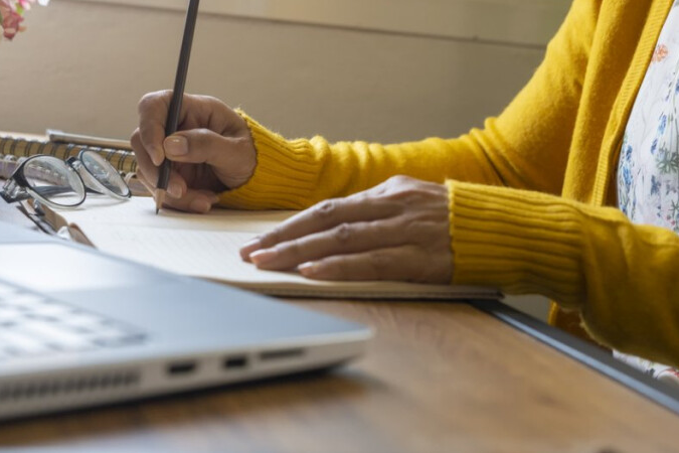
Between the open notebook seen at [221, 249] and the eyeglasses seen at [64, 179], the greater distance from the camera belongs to the eyeglasses.
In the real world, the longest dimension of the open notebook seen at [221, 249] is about 32 centimetres.
